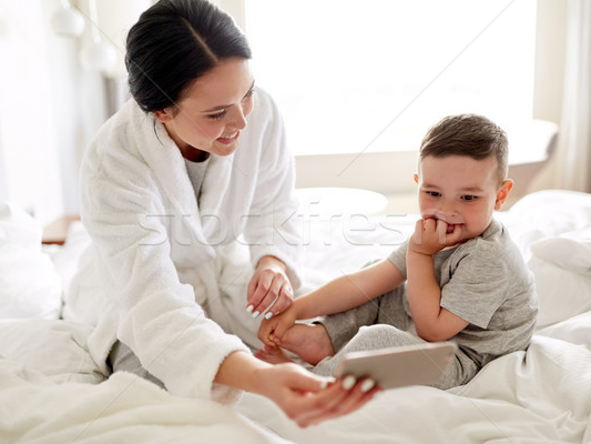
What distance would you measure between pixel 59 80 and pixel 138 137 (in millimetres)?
1489

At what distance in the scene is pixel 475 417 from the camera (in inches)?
34.8

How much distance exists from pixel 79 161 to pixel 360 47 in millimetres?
1478

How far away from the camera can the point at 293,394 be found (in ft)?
2.40

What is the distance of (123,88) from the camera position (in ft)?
8.51

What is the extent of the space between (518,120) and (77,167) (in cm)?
215

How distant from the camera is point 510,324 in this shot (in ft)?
3.43

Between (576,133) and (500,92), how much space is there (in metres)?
0.46

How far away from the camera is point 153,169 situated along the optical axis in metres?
1.18

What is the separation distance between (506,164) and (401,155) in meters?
1.88

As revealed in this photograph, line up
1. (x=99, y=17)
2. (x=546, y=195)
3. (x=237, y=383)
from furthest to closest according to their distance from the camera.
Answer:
(x=99, y=17) > (x=546, y=195) > (x=237, y=383)

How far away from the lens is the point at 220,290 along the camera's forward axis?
52.0 inches

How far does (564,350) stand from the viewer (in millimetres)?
1028

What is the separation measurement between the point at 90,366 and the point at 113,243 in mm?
245

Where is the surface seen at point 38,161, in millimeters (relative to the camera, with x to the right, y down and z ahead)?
(-963, -226, 2234)

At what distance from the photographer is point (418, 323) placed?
1.06 m

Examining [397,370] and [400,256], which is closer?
[397,370]

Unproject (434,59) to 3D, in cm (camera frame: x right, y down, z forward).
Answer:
(71, -83, 306)

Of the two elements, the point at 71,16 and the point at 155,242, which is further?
the point at 71,16

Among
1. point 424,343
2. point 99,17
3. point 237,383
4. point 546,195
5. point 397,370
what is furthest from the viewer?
point 99,17

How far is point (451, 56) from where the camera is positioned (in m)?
3.04

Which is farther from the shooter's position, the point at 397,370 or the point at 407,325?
the point at 407,325

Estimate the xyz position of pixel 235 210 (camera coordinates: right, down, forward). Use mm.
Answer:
(-138, -27, 1380)
